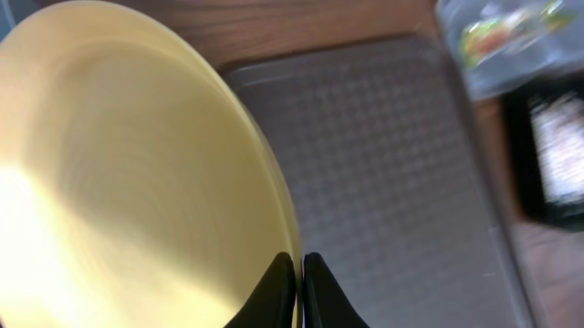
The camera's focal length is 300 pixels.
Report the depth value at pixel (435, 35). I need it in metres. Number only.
0.363
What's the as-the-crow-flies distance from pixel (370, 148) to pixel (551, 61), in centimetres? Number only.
26.0
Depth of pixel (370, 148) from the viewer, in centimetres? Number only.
32.1
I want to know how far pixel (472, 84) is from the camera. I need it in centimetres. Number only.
36.3
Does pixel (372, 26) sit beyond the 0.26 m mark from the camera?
yes
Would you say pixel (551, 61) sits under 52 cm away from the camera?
yes
